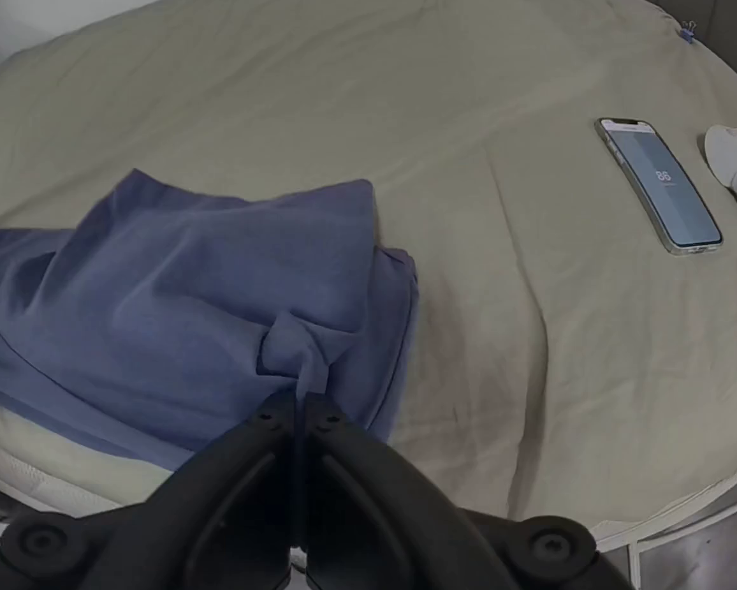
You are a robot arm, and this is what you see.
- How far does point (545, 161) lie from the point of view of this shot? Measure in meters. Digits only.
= 0.241
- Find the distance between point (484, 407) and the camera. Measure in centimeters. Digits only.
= 16.2
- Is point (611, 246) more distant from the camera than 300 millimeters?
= No
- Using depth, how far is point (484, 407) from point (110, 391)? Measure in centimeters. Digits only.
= 18.2
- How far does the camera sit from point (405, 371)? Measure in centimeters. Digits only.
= 16.7
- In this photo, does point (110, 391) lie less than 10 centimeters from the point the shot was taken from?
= No
